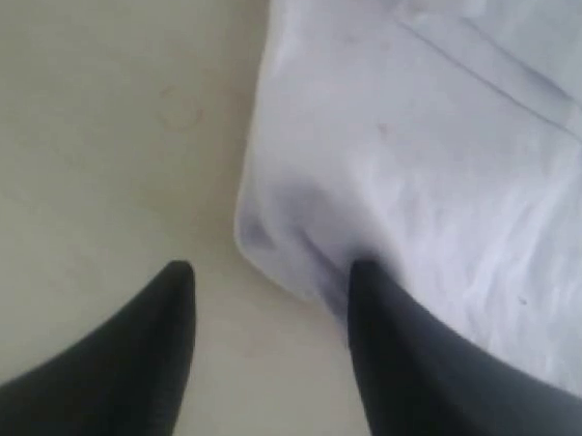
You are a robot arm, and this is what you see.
Range to the spot at pixel [201, 175]? (in cm)
around 14.2 centimeters
how far is the spot at pixel [497, 315] from the spot at pixel [201, 175] in real life
(in cm)
around 12.1 centimeters
How far is the spot at pixel [27, 289] from me, looking through this camera? (in cm)
around 12.8 centimeters
Give the depth of the spot at pixel [179, 115] relative to the camera. (in cm)
around 13.6 centimeters
Tell me how far it is between the spot at pixel [268, 427] and the spot at pixel [179, 115]. (in cm)
around 10.4 centimeters
The spot at pixel [497, 315] is further than the spot at pixel [175, 98] by how much? (in cm)
around 5.6 centimeters
